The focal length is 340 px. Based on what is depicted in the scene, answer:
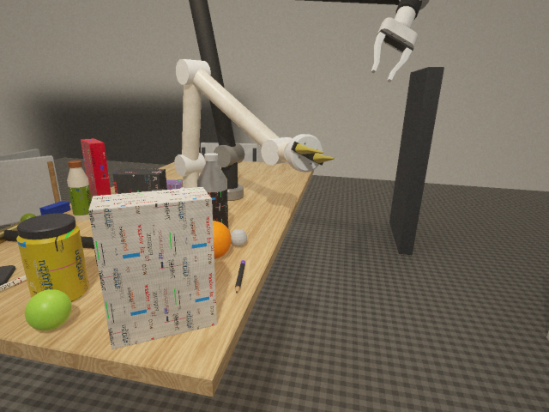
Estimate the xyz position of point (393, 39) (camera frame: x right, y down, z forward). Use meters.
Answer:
(0.278, -0.388, 0.792)

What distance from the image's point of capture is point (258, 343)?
5.704ft

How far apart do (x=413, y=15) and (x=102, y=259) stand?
84.4cm

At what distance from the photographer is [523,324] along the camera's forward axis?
1.928 m

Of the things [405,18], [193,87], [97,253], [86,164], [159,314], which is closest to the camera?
[97,253]

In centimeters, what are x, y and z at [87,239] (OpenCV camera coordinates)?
(-39.8, 7.2, 72.3)

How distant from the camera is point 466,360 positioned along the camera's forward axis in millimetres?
1663

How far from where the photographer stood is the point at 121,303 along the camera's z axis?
0.439 m

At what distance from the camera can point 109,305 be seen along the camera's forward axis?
434 mm

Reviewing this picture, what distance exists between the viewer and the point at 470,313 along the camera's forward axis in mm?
2015

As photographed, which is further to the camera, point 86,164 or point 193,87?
point 86,164

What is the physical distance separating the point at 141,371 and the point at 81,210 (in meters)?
0.587

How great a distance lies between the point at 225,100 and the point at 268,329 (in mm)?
1357

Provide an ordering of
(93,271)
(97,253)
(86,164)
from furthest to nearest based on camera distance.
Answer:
(86,164) → (93,271) → (97,253)

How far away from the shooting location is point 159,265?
443mm

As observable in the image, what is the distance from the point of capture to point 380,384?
4.971ft

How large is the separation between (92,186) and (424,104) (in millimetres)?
2191

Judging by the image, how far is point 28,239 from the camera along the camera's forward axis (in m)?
0.501

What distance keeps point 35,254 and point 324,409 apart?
1.295 meters

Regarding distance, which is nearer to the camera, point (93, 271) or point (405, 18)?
point (93, 271)

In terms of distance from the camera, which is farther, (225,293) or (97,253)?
(225,293)

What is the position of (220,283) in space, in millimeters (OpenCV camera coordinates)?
(-97, 141, 615)

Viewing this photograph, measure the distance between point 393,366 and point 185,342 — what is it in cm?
145.5
